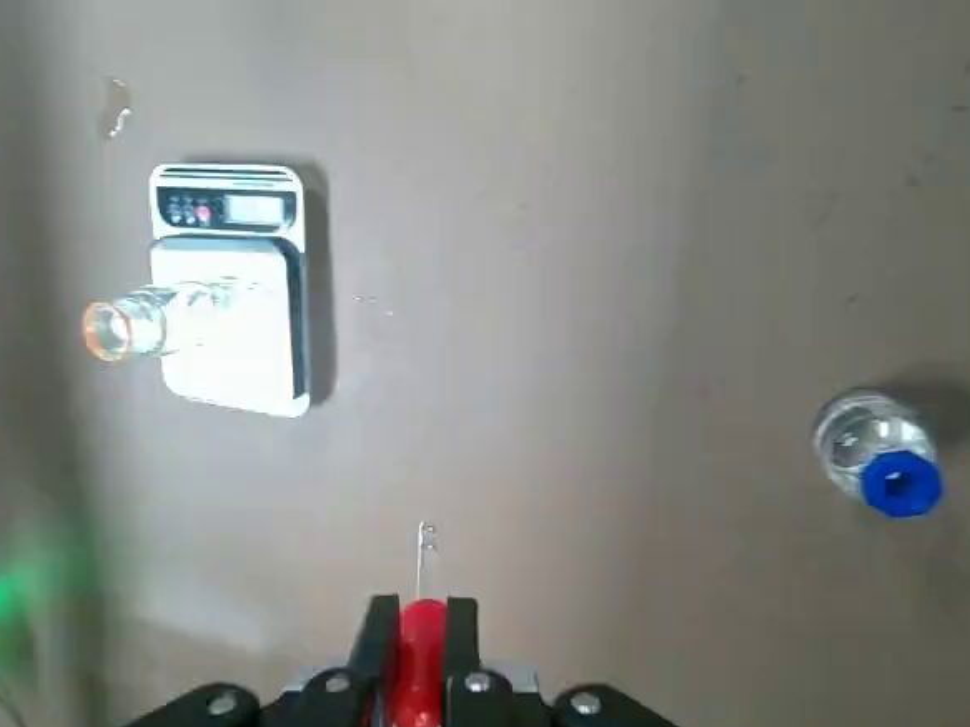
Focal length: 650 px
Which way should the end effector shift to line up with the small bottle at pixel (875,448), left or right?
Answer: right
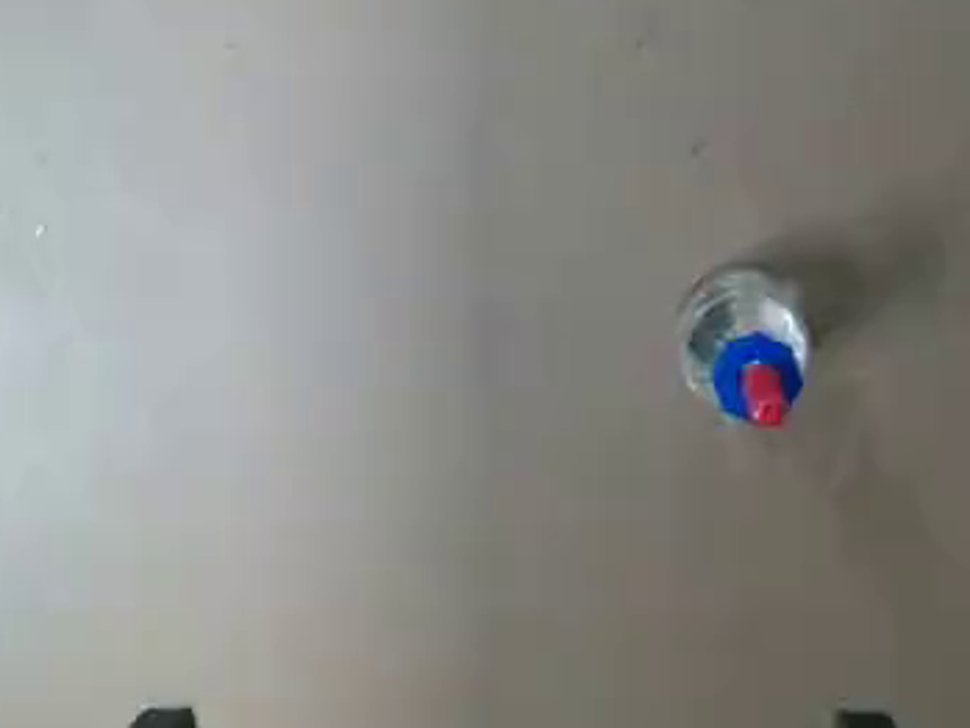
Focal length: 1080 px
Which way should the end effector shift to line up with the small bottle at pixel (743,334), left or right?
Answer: right
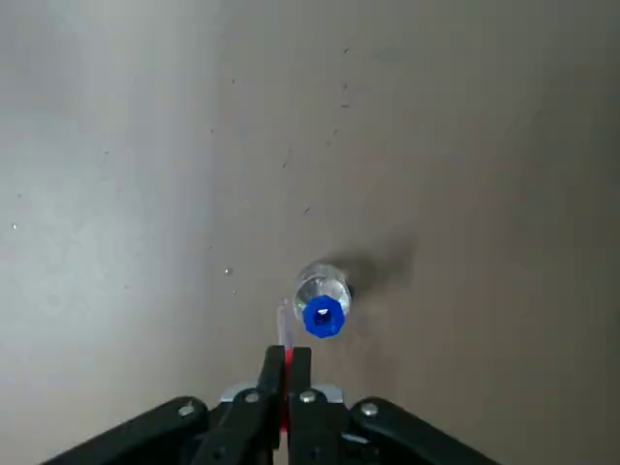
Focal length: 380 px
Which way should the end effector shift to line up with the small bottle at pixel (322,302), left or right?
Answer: right
